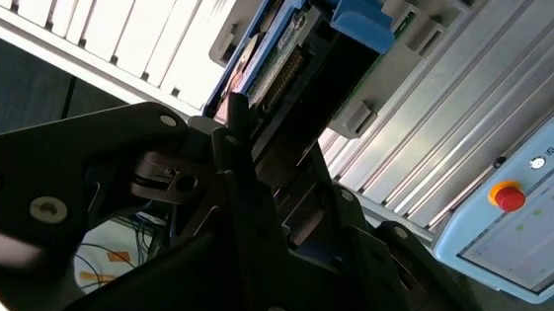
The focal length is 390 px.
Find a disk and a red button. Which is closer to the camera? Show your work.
Disk: at (313, 47), depth: about 12.3 cm
Red button: at (511, 196), depth: about 45.5 cm
Comparison: 12.3 < 45.5
Answer: disk
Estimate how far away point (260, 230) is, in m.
0.09
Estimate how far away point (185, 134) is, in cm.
11.2
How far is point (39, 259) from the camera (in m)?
0.07
